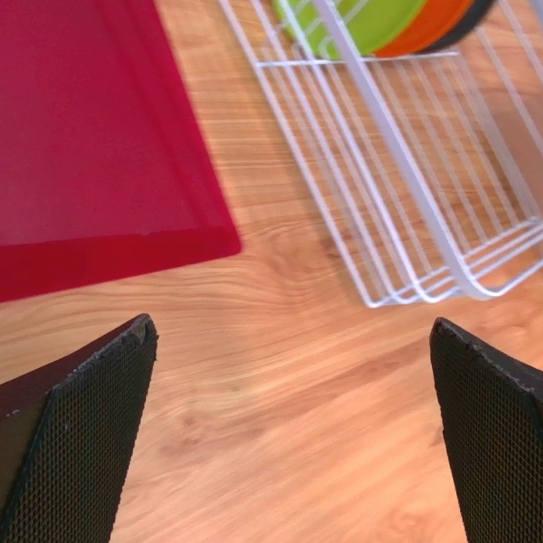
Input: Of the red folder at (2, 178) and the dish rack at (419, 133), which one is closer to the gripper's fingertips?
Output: red folder
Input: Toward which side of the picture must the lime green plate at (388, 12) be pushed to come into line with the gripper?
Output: left
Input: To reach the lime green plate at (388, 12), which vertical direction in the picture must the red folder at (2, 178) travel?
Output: up
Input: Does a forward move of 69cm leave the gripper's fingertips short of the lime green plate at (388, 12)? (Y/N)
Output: N
